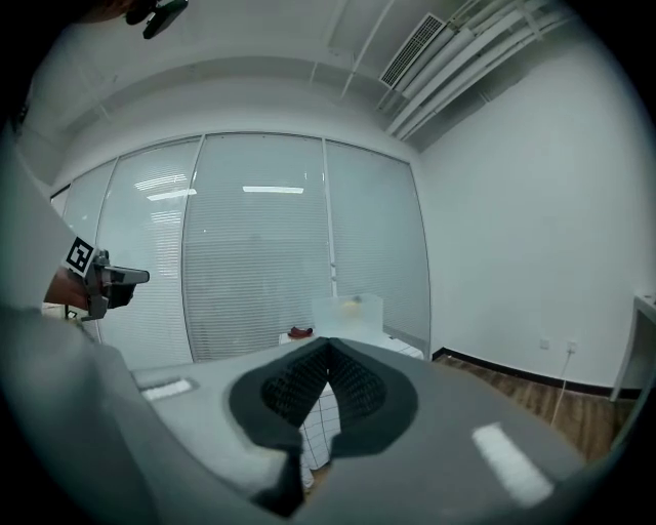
Input: Guess how far the basket at <346, 312> is from the lens. Give it in cm. Roughly is fine. Spell it out.
Output: Seventy-two centimetres.
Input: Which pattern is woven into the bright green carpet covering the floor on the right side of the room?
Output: The floor on the right is not a bright green carpet but a brown, wood-look surface.
Input: If you measured from the camera, would the point at <449, 337> or the point at <228, 180> be closer?
Output: The point at <228, 180>.
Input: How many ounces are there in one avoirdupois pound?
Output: There are 16 ounces in one avoirdupois pound.
Input: What's the camera's distance to the point at <228, 323> in cm? Roughly is fine. Spell it out.
Output: Ninety-one centimetres.
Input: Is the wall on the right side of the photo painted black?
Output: No, it is white.
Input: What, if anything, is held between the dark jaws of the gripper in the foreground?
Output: Nothing.
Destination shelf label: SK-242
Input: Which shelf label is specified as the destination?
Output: The specified destination shelf label is SK-242.
